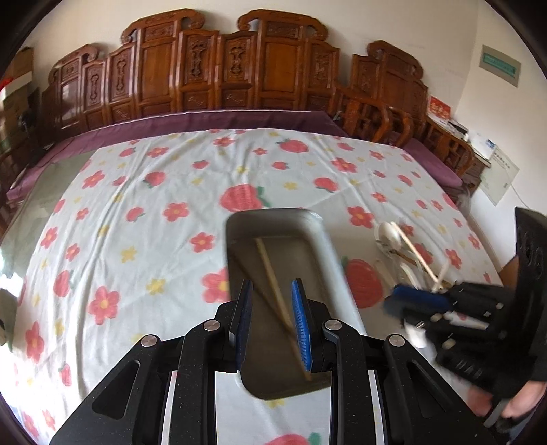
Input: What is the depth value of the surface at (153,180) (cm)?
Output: 36.0
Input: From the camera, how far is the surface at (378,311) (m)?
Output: 0.242
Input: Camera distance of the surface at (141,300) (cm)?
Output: 21.4
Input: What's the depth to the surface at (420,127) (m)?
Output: 1.158
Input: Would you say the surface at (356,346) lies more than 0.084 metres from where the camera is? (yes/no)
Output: no
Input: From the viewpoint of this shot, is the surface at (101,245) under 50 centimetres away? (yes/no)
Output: yes
